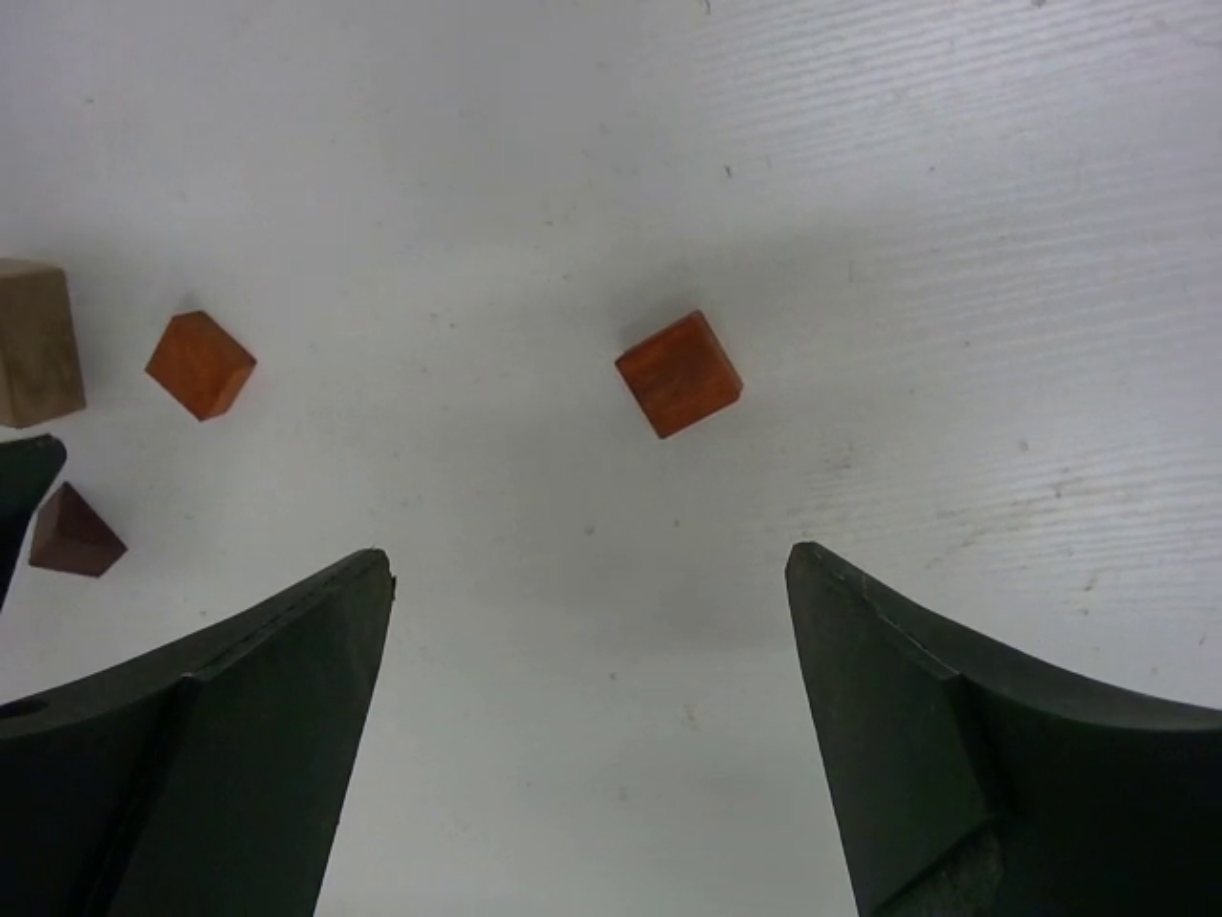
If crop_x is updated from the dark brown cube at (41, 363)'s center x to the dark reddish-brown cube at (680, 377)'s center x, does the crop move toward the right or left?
Right
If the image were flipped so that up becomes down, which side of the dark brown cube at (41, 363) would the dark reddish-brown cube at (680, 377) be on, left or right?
Right
